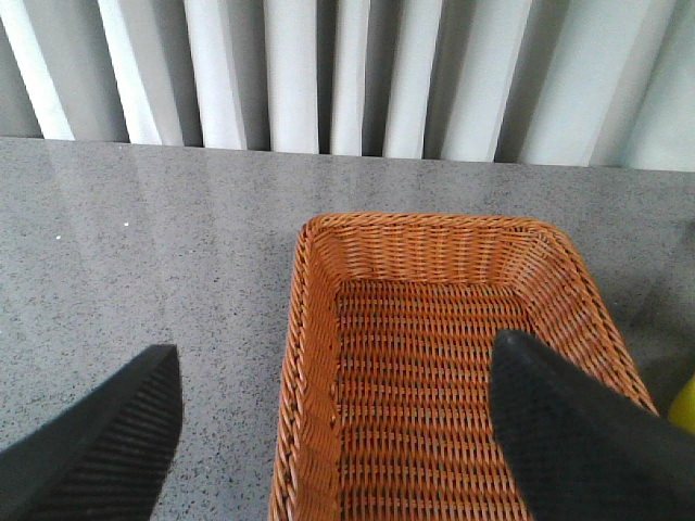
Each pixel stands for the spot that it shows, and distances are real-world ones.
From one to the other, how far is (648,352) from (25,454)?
20.06 inches

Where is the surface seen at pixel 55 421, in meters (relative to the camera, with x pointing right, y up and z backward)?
(-0.042, -0.027, -0.077)

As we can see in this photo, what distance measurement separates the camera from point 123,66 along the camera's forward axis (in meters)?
0.627

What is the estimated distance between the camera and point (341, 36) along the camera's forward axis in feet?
2.000

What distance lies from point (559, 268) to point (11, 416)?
454 mm

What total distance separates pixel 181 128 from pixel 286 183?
0.571ft

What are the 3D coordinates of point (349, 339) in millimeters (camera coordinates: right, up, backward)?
(1, -88, -454)

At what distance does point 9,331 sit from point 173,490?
0.712ft

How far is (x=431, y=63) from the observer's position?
628 millimetres

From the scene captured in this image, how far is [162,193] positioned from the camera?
619 millimetres

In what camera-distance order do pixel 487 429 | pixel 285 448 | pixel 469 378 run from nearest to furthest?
pixel 285 448 < pixel 487 429 < pixel 469 378

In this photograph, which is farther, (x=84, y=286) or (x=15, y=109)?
(x=15, y=109)

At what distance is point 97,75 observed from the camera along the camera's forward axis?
0.671m

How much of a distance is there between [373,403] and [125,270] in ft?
0.915

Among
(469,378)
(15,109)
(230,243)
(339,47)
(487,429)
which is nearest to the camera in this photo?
(487,429)

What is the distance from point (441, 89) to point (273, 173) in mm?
235

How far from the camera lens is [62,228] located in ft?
1.857

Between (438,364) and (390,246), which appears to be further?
(390,246)

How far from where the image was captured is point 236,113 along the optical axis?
0.669 m

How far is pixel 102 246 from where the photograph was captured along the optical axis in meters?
0.546

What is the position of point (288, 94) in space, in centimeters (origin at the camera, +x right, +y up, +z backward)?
(-7.4, 17.4, -65.6)

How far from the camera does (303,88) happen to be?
2.127 feet
